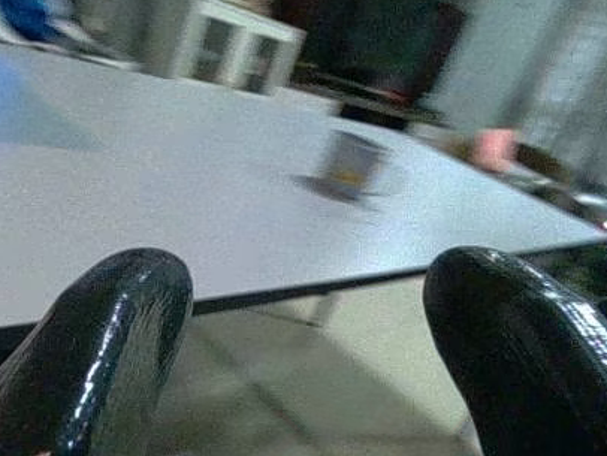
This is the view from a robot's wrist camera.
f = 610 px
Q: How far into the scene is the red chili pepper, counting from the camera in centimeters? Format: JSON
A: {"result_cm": null}
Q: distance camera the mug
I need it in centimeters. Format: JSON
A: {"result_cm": 83.6}
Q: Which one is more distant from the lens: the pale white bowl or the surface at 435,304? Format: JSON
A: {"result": null}
